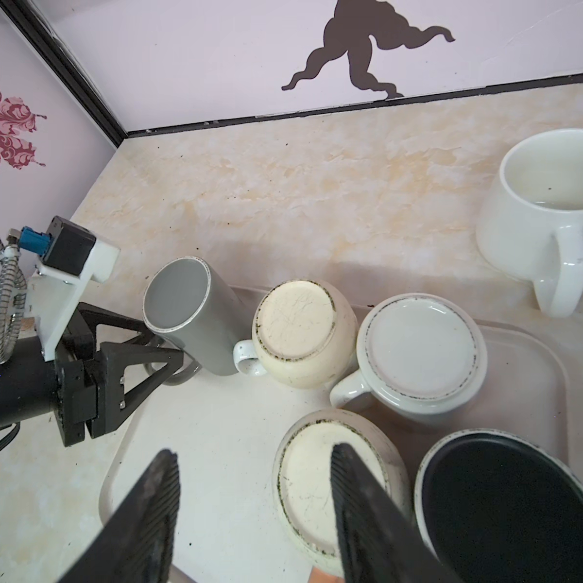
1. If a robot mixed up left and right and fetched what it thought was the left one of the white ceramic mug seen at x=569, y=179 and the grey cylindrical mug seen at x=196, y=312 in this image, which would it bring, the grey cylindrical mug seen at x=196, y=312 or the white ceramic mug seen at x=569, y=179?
the white ceramic mug
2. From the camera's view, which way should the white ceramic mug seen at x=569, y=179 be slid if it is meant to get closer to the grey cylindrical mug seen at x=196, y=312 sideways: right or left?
left
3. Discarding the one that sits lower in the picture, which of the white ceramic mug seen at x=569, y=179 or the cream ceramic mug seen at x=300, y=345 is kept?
the white ceramic mug
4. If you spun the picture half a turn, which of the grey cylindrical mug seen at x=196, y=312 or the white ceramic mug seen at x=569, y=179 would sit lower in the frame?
the white ceramic mug
